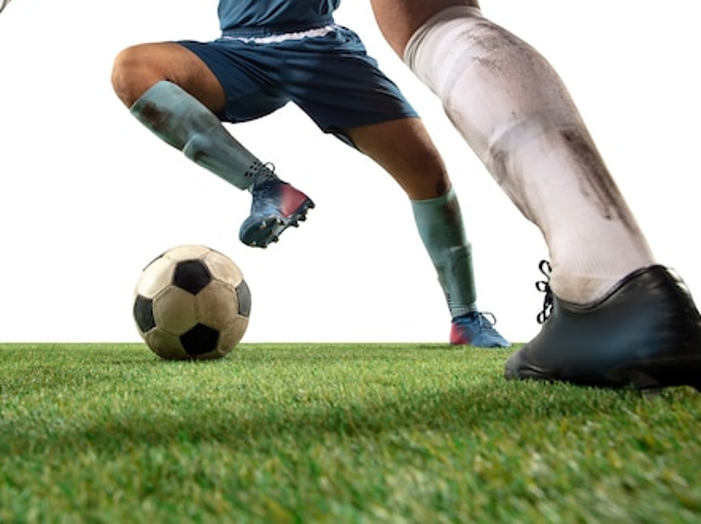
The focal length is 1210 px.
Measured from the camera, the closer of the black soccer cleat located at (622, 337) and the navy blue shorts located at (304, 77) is the black soccer cleat.
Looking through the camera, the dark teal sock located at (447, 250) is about 9.3 feet away.
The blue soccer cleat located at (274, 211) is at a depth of 8.2 feet.
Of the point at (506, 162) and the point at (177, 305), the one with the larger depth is the point at (177, 305).
